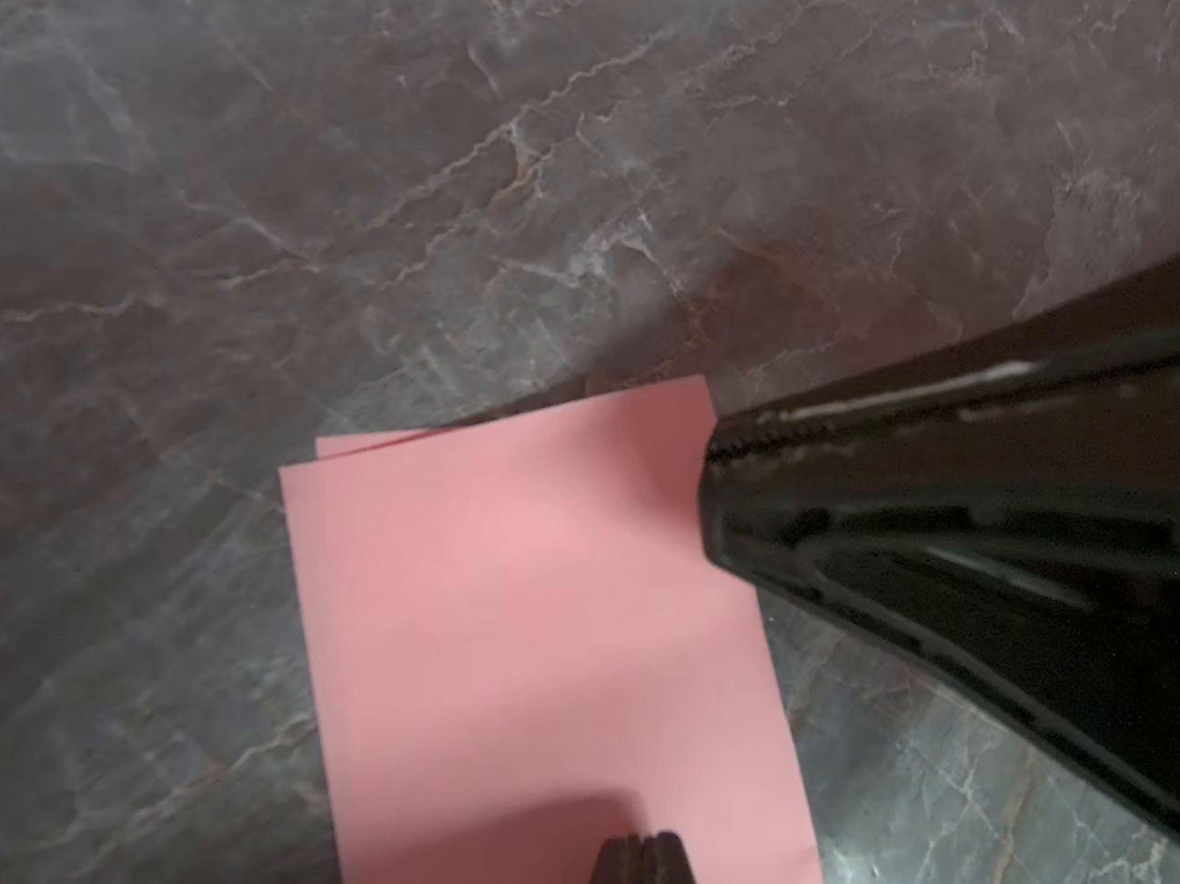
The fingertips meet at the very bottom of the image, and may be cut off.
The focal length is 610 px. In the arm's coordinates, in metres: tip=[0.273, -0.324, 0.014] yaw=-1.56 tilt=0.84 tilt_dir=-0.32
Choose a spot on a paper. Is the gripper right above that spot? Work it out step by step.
Paper: pixel (548, 698)
Going straight down, the gripper lands at: (630, 856)
Gap right in the image ≈ -0.015 m
Gap up in the image ≈ 0.023 m
Image right, in the arm's axes = (cos(yaw), sin(yaw)) = (cos(-1.56), sin(-1.56)) = (0.011, -1.000)
Image up, in the arm's axes = (-sin(yaw), cos(yaw)) = (1.000, 0.011)
Move = gap right × image right + gap up × image up = -0.015 × (0.011, -1.000) + 0.023 × (1.000, 0.011) = (0.023, 0.015) m
New position = tip + move = (0.273, -0.324) + (0.023, 0.015) = (0.296, -0.309) m
Distance to move = √(0.023² + 0.015²) = 0.027 m
Lined up (within 0.02 m)? 0.027 ≥ 0.02, so no
